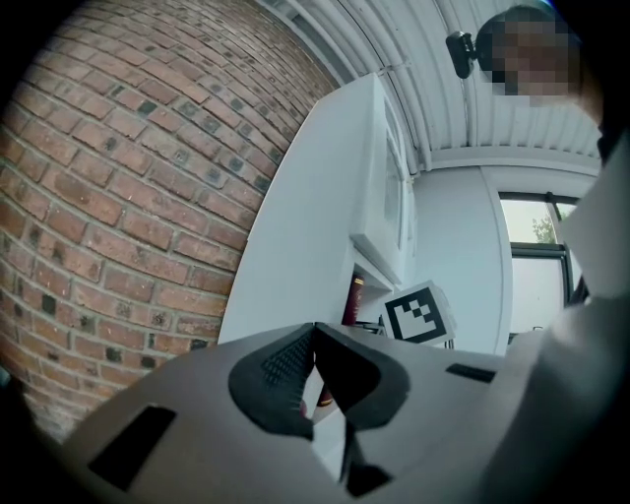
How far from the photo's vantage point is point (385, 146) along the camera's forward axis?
23.0 cm

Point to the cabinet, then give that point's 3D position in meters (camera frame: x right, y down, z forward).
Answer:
[304, 235], at (-0.014, -0.020, 0.196)

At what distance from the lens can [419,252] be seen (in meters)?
1.127

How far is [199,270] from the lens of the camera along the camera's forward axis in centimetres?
28.0

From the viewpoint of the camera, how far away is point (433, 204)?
1.177 m

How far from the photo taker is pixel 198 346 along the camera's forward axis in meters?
0.267

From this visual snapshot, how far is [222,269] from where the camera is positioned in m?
0.321

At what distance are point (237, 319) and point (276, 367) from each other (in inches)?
8.48

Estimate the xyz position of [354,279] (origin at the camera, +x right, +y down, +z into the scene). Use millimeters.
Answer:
(60, 43, 218)

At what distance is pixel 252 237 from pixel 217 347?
0.850 feet

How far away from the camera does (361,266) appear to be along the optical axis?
0.183m

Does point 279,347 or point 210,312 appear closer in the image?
point 279,347

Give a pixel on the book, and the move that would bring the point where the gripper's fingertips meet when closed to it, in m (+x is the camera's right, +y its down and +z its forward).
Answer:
[352,295], offset (0.049, 0.015, 0.105)

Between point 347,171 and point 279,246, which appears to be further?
point 279,246

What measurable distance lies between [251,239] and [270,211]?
2.80 inches

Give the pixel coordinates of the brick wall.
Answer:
(119, 196)

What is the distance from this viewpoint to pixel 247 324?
20.9 centimetres

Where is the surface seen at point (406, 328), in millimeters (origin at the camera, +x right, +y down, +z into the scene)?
(94, 81, 129)

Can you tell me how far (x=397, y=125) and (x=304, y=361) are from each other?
0.731 m

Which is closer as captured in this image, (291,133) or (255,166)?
(255,166)
